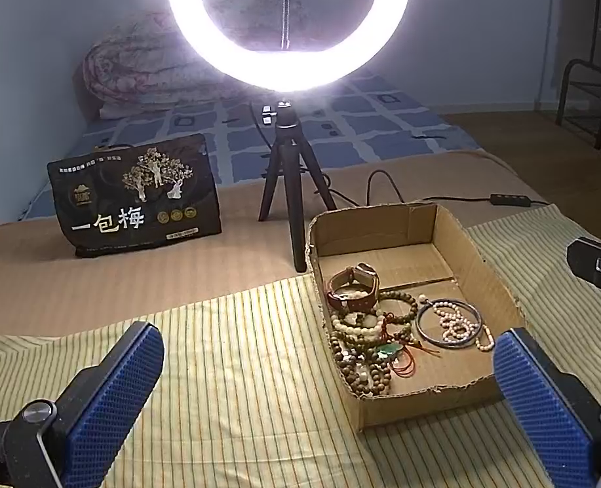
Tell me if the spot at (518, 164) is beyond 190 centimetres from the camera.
nope

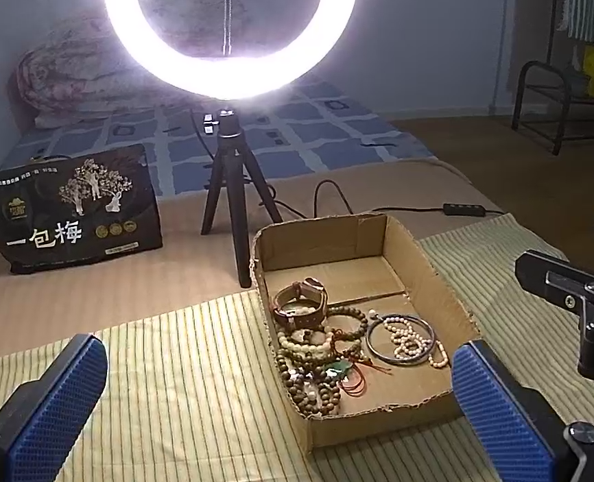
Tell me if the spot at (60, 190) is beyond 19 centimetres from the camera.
yep

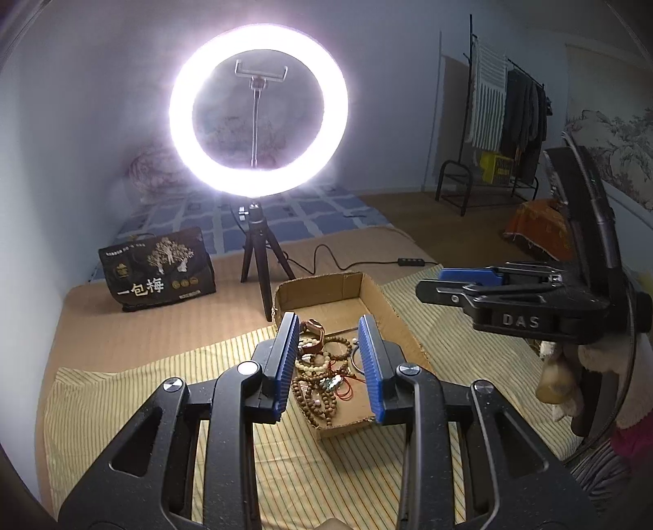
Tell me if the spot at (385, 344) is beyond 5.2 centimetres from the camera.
yep

